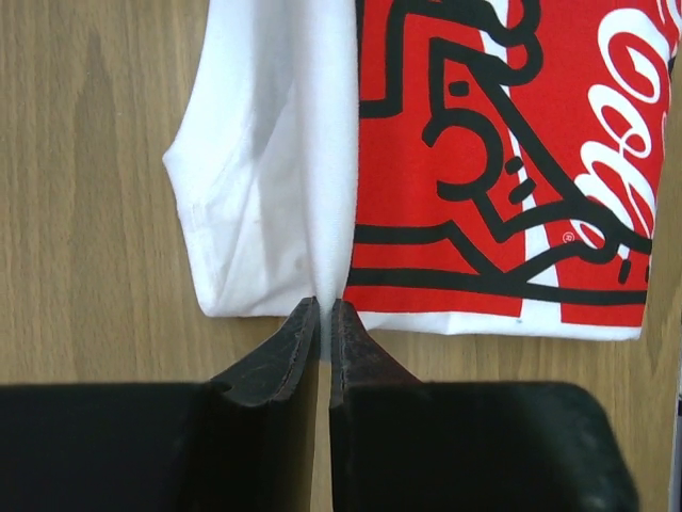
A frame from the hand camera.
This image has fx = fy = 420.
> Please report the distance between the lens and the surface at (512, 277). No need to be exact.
0.18 meters
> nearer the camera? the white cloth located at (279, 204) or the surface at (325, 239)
The surface at (325, 239)
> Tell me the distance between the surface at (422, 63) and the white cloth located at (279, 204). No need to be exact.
0.09 meters
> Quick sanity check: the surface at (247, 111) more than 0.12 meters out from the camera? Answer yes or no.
Yes
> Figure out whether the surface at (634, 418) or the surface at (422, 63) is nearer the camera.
The surface at (422, 63)
